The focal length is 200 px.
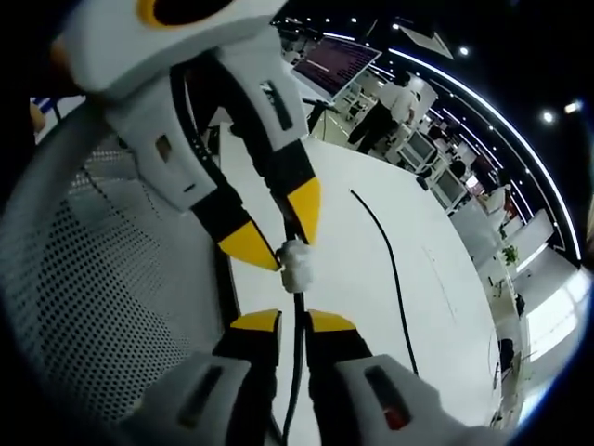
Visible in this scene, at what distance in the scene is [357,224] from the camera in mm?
434

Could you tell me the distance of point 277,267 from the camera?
113 mm

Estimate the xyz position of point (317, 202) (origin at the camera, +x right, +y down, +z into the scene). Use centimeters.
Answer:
(1.2, -1.3, 10.9)

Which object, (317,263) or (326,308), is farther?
(317,263)

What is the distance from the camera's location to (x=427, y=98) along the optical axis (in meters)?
3.661

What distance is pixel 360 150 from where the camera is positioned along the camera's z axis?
9.604ft

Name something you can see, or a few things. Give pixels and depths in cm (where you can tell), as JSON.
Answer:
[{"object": "gland", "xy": [295, 265], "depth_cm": 10.8}, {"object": "black cable", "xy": [297, 353]}]

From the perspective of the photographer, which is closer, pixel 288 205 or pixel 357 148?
pixel 288 205

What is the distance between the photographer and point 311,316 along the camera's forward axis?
0.327 ft

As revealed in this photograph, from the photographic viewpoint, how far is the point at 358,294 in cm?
31.7

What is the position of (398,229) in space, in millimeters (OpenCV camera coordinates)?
(291, 13, 509)

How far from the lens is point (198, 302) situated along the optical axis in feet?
0.680

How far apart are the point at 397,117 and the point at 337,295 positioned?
10.175 ft

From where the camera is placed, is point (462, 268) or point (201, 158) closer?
point (201, 158)

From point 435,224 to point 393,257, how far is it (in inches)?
18.68

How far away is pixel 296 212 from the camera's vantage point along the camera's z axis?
10.5cm

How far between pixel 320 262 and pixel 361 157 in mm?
557

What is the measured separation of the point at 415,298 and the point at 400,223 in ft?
0.800
